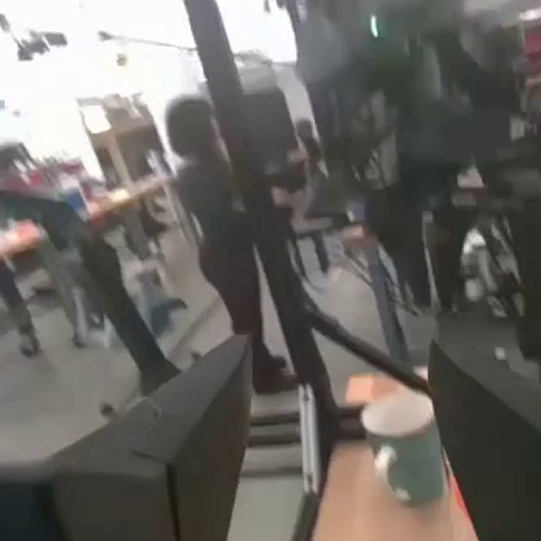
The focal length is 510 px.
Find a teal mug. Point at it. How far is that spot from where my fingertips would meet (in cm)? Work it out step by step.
Where the fingertips would meet: at (352, 364), depth ≈ 10.9 cm
Teal mug: at (397, 417), depth ≈ 62.9 cm
Forward = object depth - fingertip depth = 62.9 - 10.9 = 52.0 cm
Right of the fingertips ≈ 10.6 cm
Down from the fingertips ≈ 15.5 cm
Total distance = sqrt(forward^2 + right^2 + down^2) = sqrt(52.0^2 + 10.6^2 + 15.5^2) = 55.3 cm
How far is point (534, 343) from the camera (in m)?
0.68
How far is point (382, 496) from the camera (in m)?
0.68
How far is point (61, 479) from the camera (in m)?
0.04
